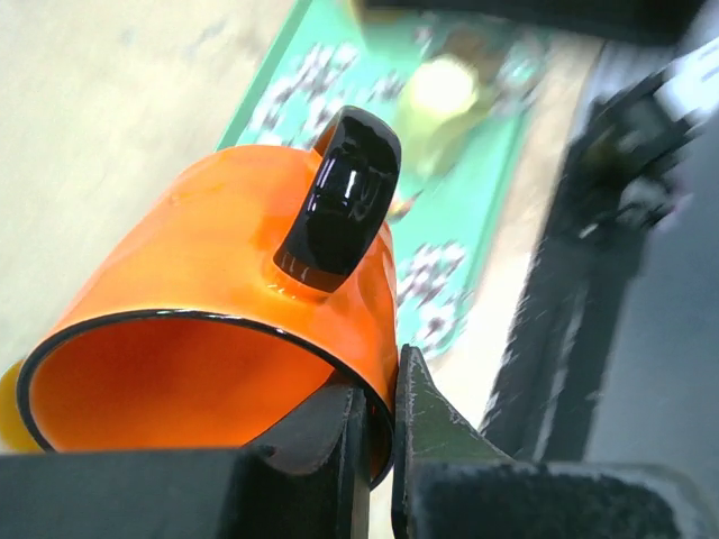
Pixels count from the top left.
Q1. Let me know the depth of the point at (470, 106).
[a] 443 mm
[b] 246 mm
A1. a

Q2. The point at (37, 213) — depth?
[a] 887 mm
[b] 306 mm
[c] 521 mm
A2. c

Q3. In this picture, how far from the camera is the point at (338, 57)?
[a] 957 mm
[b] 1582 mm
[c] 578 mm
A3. c

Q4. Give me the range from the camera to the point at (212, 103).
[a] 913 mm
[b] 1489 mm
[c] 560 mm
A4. c

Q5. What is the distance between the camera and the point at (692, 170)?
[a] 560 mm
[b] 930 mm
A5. a

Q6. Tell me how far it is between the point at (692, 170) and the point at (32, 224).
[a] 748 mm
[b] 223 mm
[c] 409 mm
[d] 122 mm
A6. a

